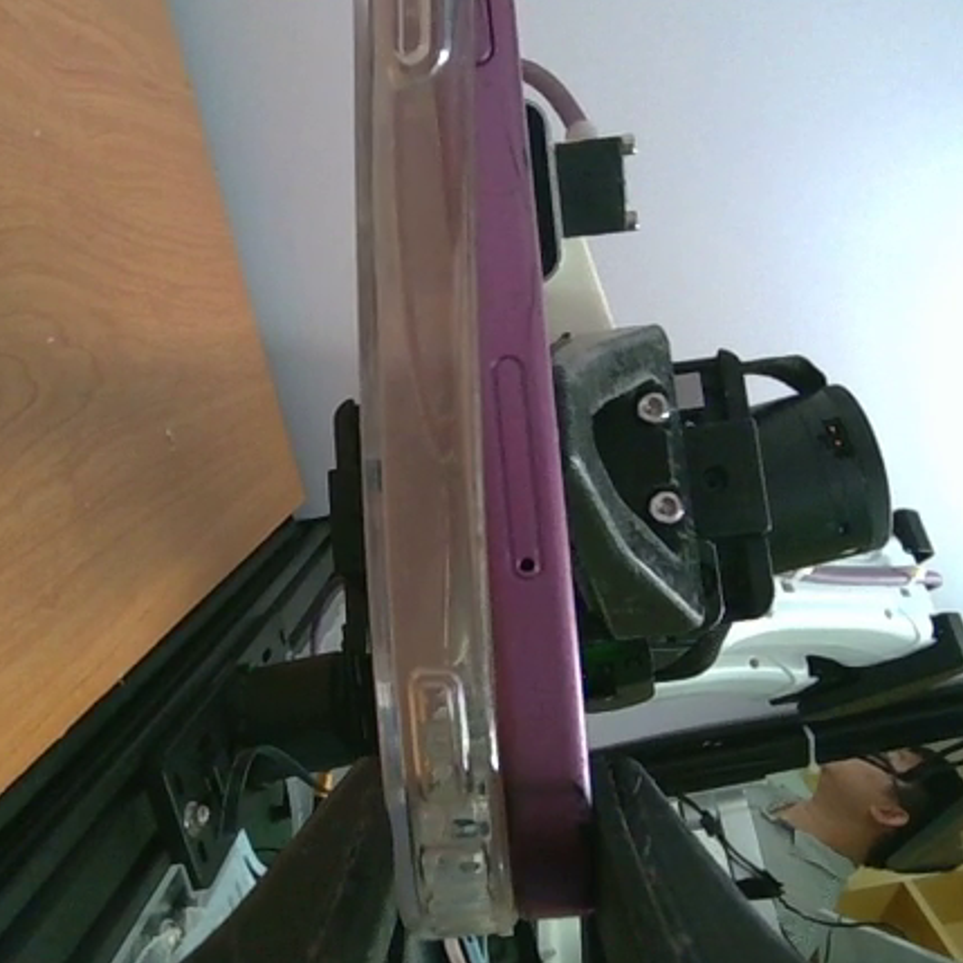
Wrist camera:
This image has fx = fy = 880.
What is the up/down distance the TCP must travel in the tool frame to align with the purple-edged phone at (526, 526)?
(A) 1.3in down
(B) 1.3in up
(B)
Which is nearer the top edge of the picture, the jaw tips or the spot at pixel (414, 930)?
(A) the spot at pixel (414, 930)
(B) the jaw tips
(B)
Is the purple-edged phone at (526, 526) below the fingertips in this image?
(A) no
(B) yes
(A)
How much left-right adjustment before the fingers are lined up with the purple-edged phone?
0.1in to the right
